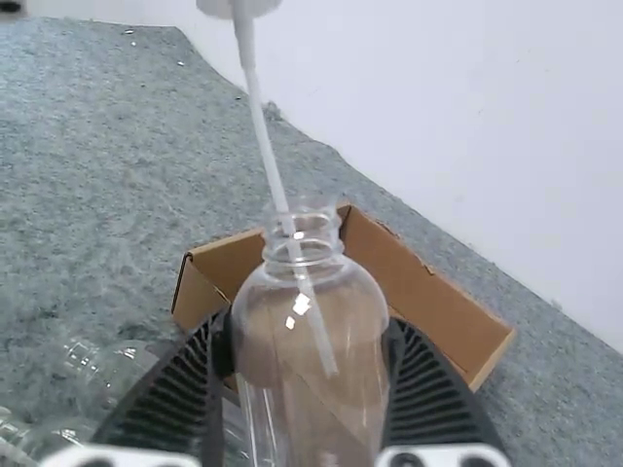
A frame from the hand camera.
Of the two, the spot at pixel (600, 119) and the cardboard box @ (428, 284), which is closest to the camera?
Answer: I'd say the cardboard box @ (428, 284).
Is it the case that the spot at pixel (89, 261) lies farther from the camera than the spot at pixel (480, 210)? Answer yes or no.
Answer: No.
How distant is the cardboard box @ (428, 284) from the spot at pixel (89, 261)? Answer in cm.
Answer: Approximately 23.7 centimeters.
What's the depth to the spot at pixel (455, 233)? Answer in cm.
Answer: It's 49.7 centimeters away.
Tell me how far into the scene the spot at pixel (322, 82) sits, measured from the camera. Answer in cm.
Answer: Somewhere near 53.1 centimeters.
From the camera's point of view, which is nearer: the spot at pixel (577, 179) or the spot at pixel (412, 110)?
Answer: It's the spot at pixel (577, 179).
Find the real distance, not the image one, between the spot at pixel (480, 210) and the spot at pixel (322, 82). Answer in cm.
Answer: It comes to 23.7 centimeters.
